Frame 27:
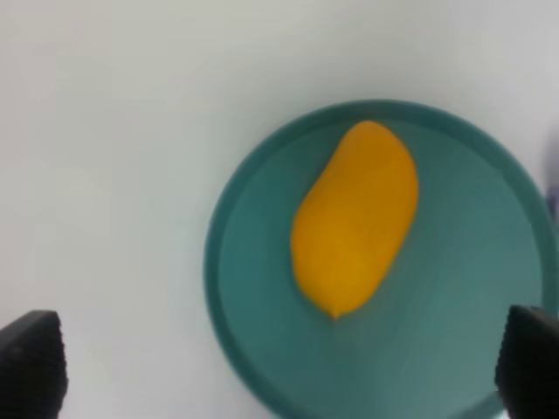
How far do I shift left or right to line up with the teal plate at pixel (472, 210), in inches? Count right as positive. +5.1
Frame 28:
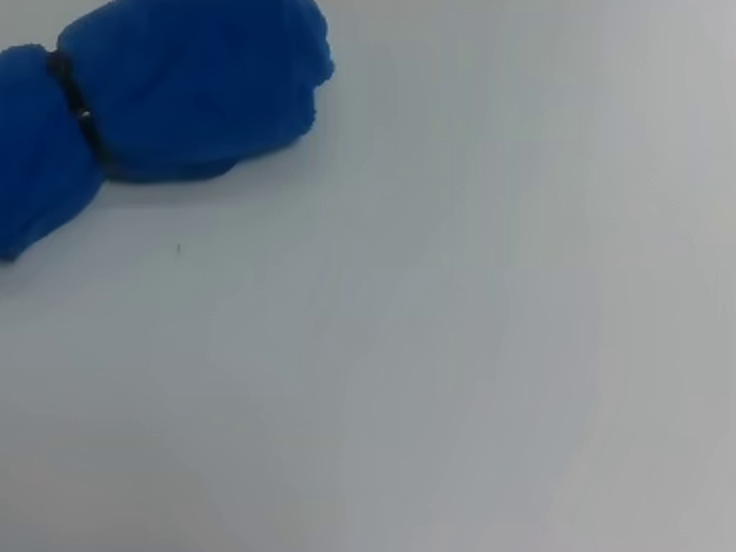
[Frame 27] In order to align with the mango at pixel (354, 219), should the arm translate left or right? right
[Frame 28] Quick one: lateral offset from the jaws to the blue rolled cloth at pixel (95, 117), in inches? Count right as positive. -2.5
